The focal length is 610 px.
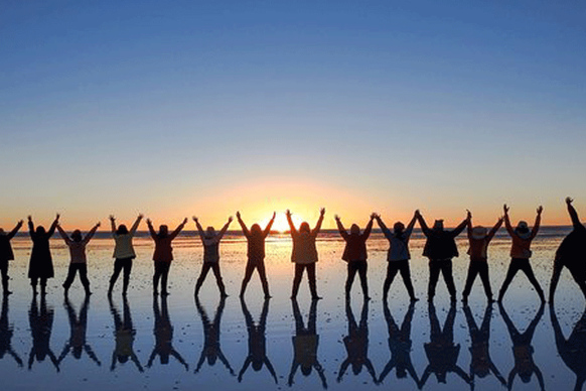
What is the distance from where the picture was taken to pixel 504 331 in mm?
12719

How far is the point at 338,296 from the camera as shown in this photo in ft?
61.1

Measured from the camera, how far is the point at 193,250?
154 ft

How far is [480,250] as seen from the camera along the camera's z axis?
55.6 ft

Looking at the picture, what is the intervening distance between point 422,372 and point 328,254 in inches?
1168

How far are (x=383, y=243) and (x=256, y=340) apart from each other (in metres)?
42.7

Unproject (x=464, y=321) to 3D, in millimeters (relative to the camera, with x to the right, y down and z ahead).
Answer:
(3890, 2865, 13912)

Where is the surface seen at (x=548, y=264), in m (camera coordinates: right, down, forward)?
(11.80, 3.19, 28.31)

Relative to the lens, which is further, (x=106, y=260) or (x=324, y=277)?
(x=106, y=260)

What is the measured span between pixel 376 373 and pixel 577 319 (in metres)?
6.76

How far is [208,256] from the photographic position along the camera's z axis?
18.4 m

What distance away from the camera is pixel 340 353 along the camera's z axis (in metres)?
10.9

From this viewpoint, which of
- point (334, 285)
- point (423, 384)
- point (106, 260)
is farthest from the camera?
point (106, 260)

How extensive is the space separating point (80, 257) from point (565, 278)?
1723cm

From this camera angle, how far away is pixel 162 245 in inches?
728

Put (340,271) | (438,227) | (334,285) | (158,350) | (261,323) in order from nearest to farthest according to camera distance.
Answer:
1. (158,350)
2. (261,323)
3. (438,227)
4. (334,285)
5. (340,271)

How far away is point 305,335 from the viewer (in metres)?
12.6

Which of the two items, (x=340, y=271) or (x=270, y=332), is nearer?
(x=270, y=332)

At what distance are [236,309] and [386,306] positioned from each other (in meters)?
3.99

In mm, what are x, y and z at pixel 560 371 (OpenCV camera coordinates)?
(4112, 2704, 9446)

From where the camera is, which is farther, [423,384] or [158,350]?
[158,350]

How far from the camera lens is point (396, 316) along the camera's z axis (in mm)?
14777

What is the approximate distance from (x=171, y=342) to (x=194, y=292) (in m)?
7.04
